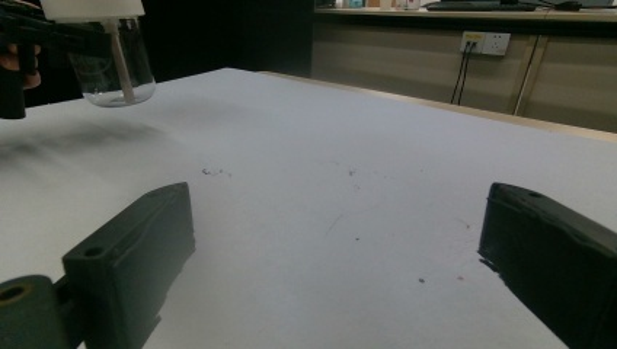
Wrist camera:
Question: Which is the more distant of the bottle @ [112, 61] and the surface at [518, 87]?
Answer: the surface at [518, 87]

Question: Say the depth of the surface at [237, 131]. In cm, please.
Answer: 37.2 cm

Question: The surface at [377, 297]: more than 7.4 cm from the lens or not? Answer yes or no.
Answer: yes

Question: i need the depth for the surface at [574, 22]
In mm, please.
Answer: 1110 mm

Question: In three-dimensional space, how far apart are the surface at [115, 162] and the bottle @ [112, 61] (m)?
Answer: 0.097 m

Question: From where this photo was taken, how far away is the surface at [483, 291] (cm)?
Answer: 16.8 cm

